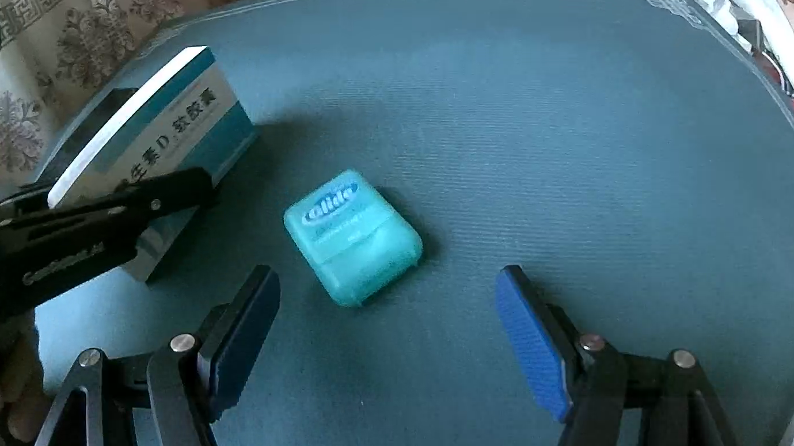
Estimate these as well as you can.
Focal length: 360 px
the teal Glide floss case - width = 36 mm
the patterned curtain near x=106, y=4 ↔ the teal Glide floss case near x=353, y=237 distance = 583 mm
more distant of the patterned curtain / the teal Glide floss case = The patterned curtain
